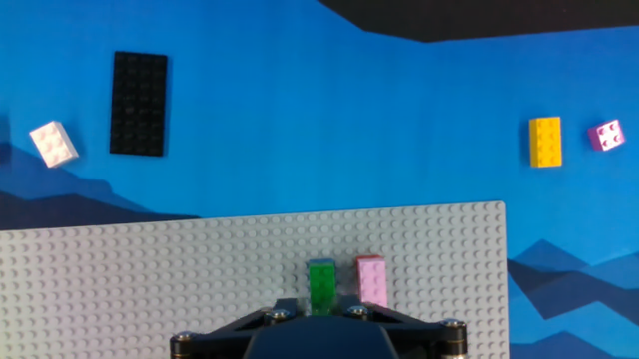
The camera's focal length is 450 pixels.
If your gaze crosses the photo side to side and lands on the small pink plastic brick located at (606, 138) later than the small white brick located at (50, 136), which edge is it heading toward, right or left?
Right
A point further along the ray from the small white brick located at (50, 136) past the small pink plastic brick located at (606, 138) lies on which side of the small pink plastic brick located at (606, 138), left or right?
Right
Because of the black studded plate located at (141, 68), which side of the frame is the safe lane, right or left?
Right
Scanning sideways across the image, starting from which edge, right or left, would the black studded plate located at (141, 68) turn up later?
Right
